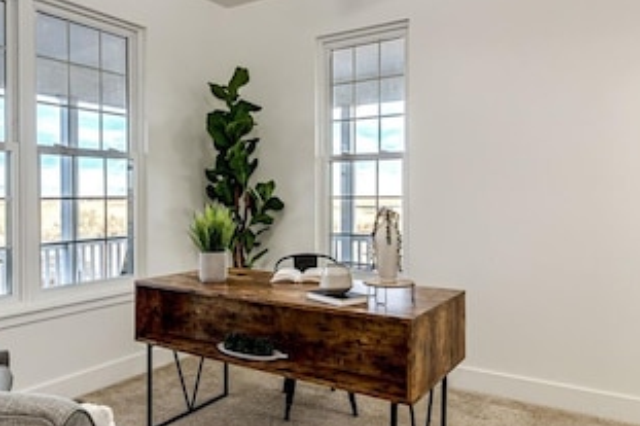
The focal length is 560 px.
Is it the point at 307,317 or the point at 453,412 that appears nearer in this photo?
the point at 307,317

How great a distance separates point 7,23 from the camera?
296 centimetres

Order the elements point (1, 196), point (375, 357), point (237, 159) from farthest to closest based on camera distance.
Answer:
point (237, 159)
point (1, 196)
point (375, 357)

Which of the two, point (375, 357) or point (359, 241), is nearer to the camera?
point (375, 357)

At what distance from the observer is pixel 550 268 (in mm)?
3712

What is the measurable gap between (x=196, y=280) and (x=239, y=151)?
1598 millimetres

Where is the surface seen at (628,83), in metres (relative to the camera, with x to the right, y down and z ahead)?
(1.65, -0.73, 3.52)

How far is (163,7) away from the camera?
13.3 feet

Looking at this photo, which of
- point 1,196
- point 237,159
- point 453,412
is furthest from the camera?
point 237,159

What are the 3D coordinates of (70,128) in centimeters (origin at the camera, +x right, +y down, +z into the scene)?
(-166, -56, 342)

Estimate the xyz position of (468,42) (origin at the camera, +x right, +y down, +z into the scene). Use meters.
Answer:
(0.90, -1.12, 3.88)

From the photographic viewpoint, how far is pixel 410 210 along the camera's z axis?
161 inches

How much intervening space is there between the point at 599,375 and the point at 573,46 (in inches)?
75.0

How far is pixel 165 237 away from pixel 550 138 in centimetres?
264

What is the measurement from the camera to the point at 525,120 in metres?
3.75

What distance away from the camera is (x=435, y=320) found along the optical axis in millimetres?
2361

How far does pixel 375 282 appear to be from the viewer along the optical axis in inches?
104

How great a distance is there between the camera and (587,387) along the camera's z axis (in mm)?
3636

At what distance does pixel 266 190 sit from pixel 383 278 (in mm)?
1843

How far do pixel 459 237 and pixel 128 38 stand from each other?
2696 mm

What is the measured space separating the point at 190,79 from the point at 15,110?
164cm

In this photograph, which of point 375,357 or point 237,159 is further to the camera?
point 237,159

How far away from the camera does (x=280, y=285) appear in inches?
110
